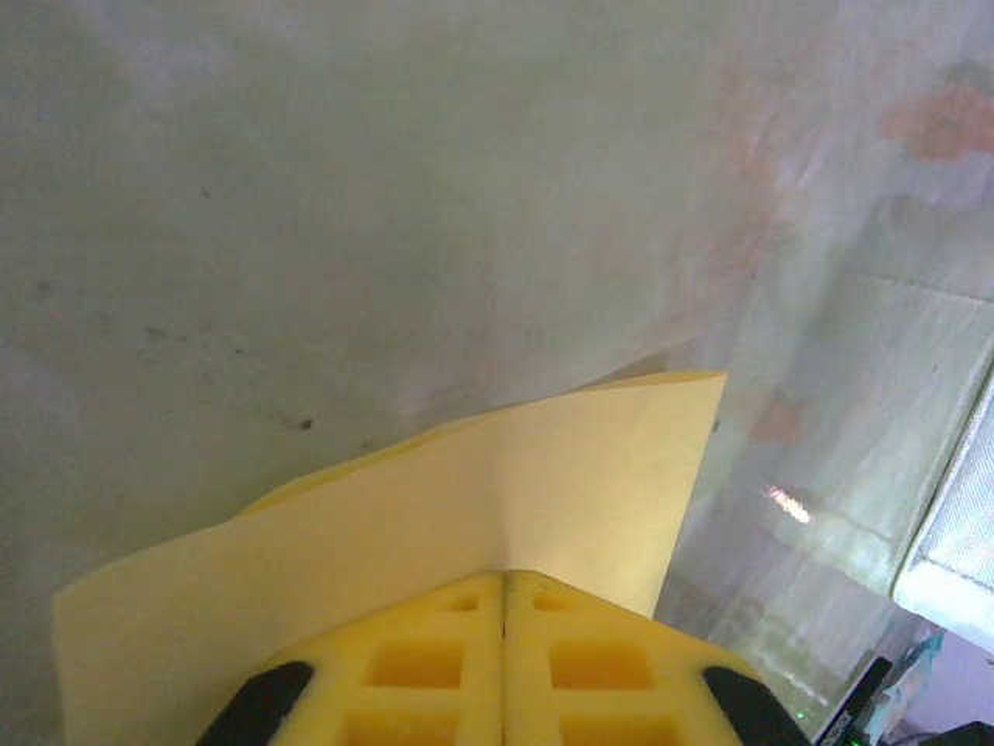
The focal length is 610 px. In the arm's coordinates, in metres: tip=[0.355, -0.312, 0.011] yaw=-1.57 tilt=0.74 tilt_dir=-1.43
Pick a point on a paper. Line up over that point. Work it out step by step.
Paper: at (567, 488)
Going straight down, the gripper lands at: (504, 563)
Offset right in the picture: about 0.011 m
Offset up in the picture: about 0.011 m
Picture right, in the arm's axes = (cos(yaw), sin(yaw)) = (cos(-1.57), sin(-1.57)) = (0.001, -1.000)
Picture up, in the arm's axes = (-sin(yaw), cos(yaw)) = (1.000, 0.001)
Move = offset right * picture right + offset up * picture up = 0.011 * (0.001, -1.000) + 0.011 * (1.000, 0.001) = (0.011, -0.011) m
Target = tip + move = (0.355, -0.312) + (0.011, -0.011) = (0.366, -0.323) m
Length of the move = sqrt(0.011^2 + (-0.011)^2) = 0.016 m
Lined up before moving (within 0.02 m)? 0.016 < 0.02, so yes
